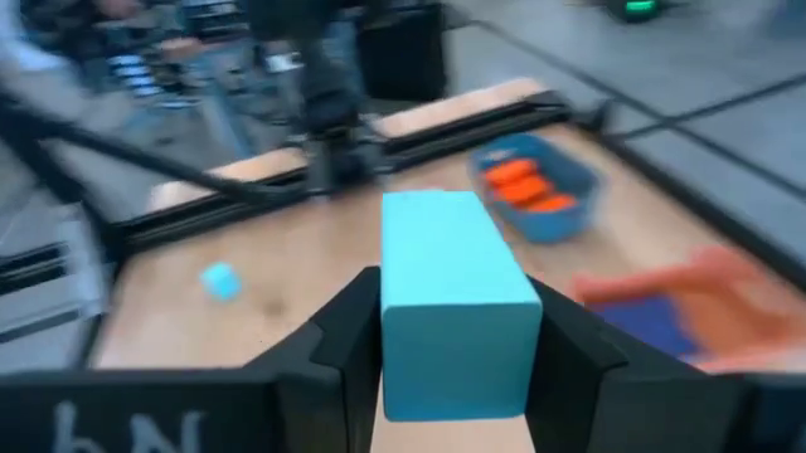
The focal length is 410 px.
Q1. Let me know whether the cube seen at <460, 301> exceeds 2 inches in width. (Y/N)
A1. N.

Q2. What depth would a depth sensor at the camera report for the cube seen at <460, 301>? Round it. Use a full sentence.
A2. The depth of the cube seen at <460, 301> is 3 inches.

